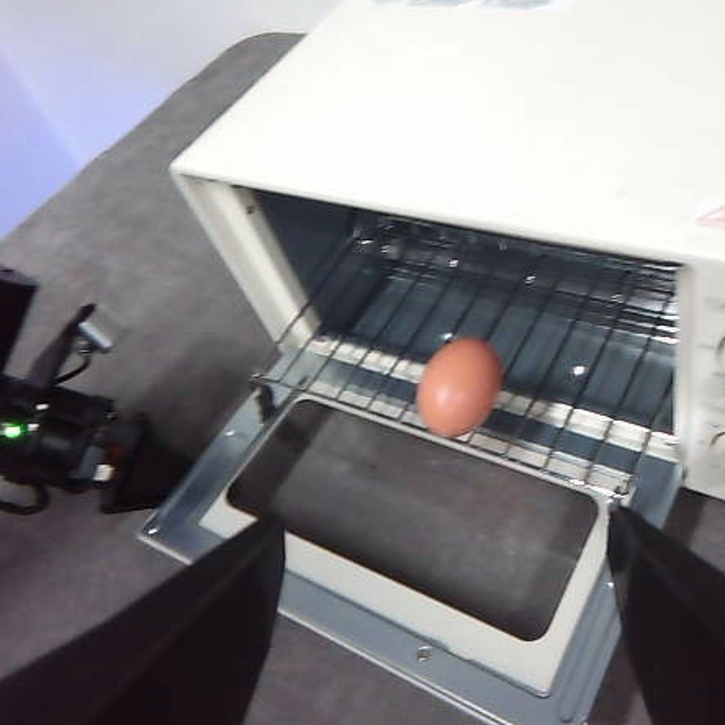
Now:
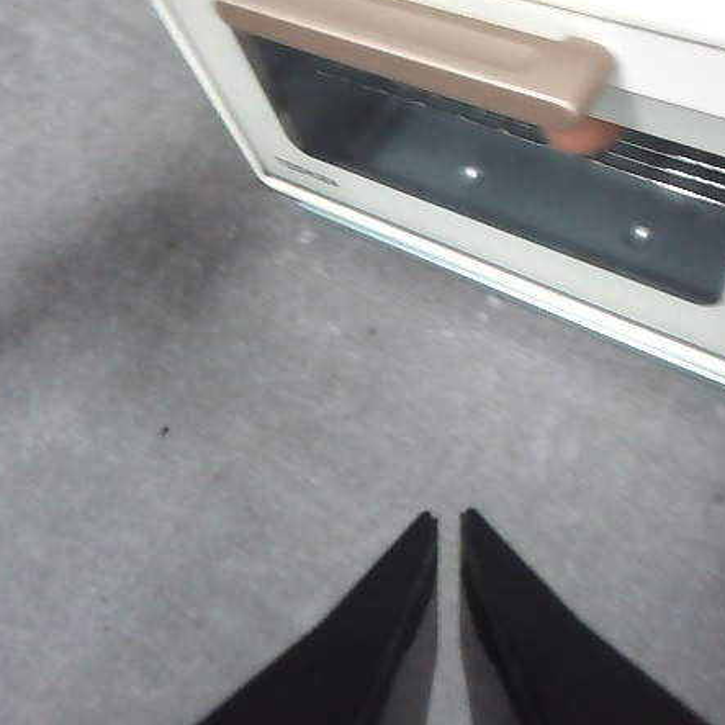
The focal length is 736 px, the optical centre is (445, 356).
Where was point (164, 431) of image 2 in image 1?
hidden
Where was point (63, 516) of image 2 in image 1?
hidden
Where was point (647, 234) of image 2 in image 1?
[582, 371]
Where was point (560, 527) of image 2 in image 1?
[528, 608]
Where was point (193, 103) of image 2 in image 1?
[233, 307]
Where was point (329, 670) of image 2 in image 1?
on the gripper
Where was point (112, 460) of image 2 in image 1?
hidden
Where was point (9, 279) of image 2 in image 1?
hidden
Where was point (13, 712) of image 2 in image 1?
out of view
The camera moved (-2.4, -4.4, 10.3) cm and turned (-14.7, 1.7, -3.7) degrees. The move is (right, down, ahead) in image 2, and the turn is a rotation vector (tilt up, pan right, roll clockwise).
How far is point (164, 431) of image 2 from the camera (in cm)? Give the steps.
Same point in image 1: hidden, so can't triangulate
Depth by eye ≈ 39.6 cm
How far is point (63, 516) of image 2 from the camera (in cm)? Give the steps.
Same point in image 1: hidden, so can't triangulate
Depth by eye ≈ 38.1 cm
